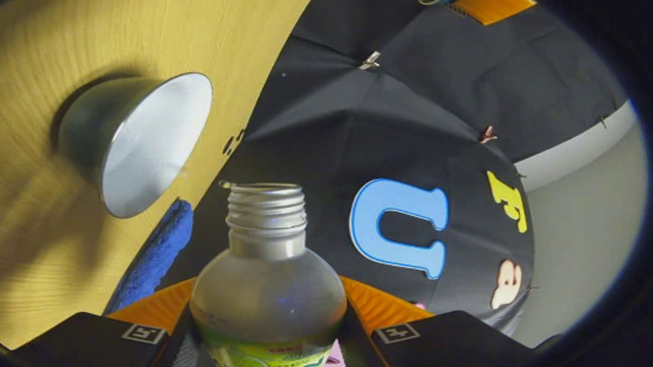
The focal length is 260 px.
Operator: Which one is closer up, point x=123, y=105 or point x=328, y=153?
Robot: Point x=123, y=105.
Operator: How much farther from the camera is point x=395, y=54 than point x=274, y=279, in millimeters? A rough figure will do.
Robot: Roughly 520 mm.
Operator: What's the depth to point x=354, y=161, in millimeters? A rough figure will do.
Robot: Roughly 664 mm.
